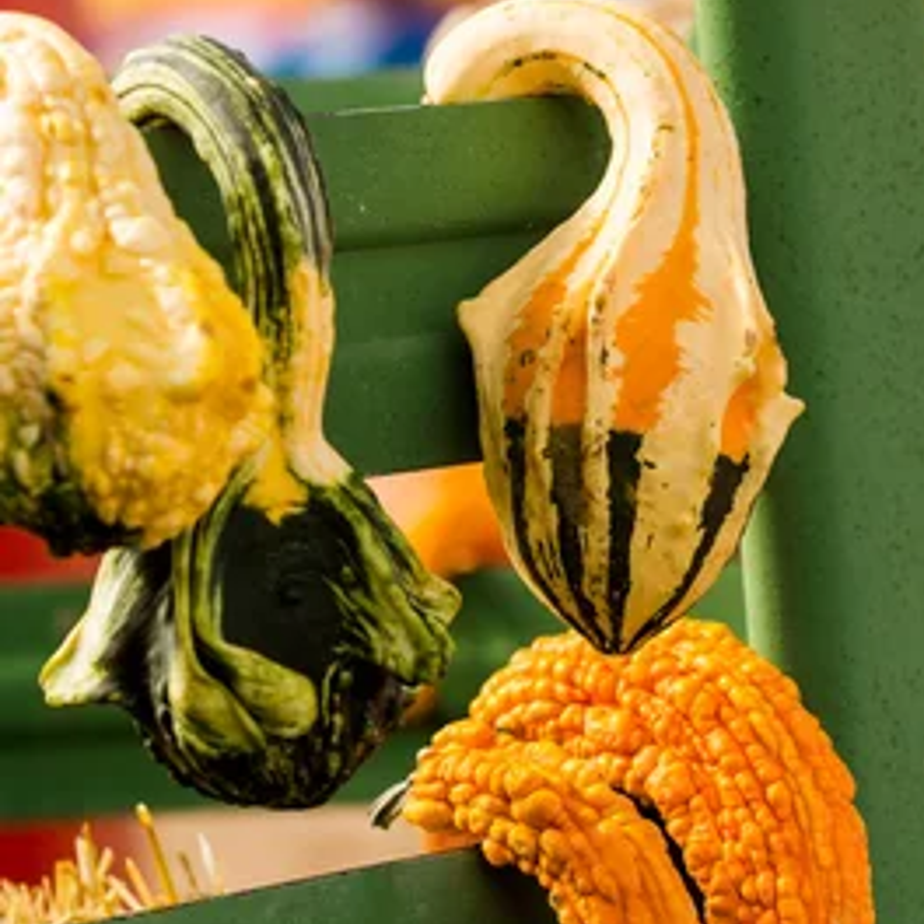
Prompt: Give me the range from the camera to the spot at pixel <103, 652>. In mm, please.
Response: 1324

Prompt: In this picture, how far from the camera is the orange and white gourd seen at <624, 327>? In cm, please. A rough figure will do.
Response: 135

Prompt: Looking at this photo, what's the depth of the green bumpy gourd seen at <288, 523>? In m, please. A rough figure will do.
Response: 1.32

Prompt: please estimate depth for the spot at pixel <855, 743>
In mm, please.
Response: 1463

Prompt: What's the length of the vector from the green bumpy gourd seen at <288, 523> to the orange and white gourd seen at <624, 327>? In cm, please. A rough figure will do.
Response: 10

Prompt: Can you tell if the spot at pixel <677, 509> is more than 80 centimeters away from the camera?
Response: Yes

